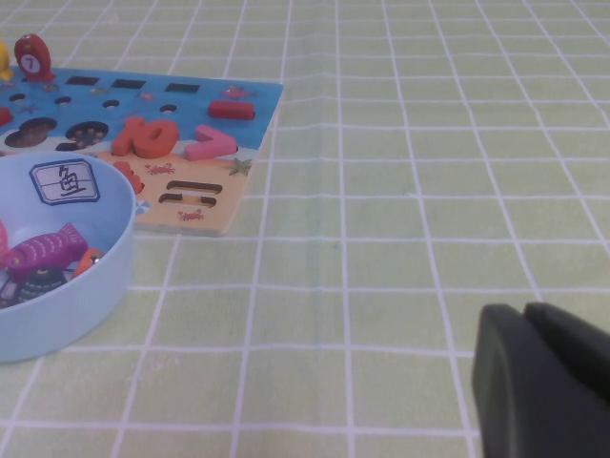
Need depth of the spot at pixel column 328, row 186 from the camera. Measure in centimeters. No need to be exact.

37 centimeters

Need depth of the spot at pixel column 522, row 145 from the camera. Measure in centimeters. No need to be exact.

40 centimeters

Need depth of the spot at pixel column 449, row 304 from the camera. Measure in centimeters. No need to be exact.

29 centimeters

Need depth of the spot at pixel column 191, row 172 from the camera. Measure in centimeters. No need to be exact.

38 centimeters

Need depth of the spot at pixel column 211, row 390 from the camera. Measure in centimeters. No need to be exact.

26 centimeters

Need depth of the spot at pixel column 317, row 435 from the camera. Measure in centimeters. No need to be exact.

24 centimeters

